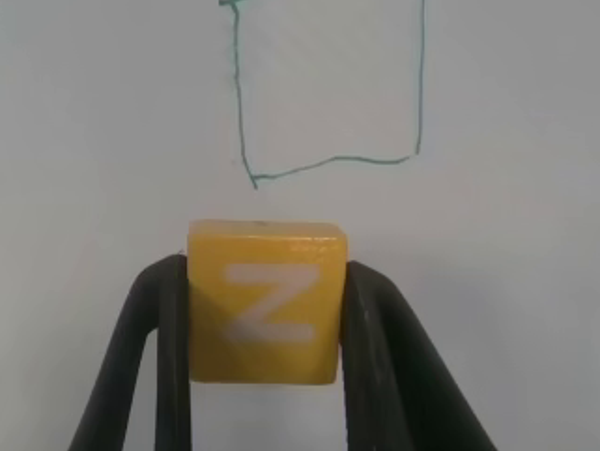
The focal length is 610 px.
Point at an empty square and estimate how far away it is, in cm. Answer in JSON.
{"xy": [329, 68], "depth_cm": 15.6}
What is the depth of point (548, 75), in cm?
15.8
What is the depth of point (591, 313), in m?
0.184
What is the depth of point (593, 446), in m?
0.201
